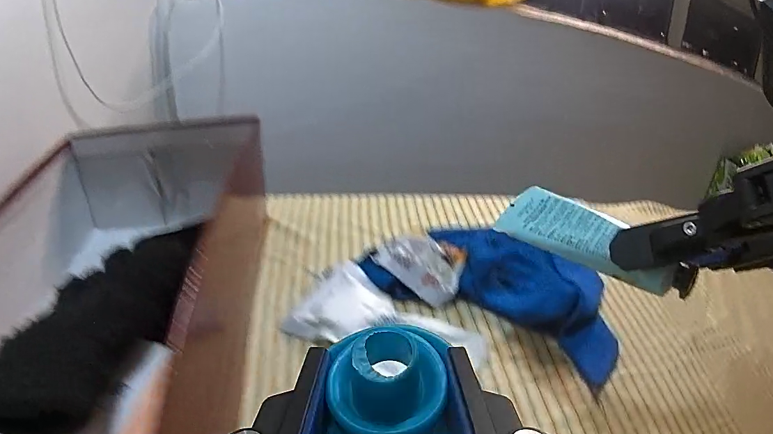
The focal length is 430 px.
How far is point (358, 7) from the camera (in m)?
0.558
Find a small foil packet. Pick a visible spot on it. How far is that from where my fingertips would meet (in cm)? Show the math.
Where the fingertips would meet: at (387, 360), depth ≈ 13.1 cm
Small foil packet: at (420, 267), depth ≈ 30.9 cm
Ahead = object depth - fingertip depth = 30.9 - 13.1 = 17.8 cm
Right of the fingertips ≈ 2.4 cm
Down from the fingertips ≈ -2.1 cm
Distance = sqrt(ahead^2 + right^2 + down^2) = sqrt(17.8^2 + 2.4^2 + (-2.1)^2) = 18.1 cm
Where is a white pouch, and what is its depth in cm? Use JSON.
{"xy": [326, 305], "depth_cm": 28.4}
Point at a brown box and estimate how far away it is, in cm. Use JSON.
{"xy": [219, 316], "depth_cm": 19.8}
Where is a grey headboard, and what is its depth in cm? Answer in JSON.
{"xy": [466, 100], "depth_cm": 65.8}
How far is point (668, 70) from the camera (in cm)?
64.3
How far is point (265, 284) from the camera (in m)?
0.319
